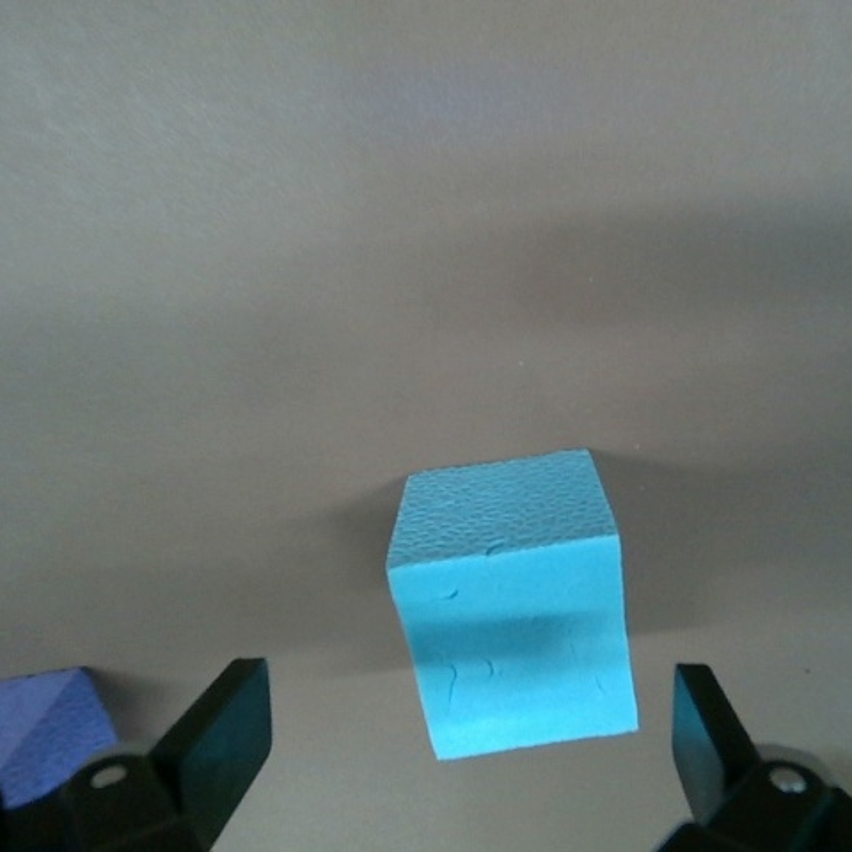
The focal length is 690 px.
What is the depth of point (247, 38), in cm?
18.1
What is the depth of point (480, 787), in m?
0.27
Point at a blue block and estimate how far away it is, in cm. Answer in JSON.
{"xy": [504, 554], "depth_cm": 17.1}
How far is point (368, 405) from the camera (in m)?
0.22
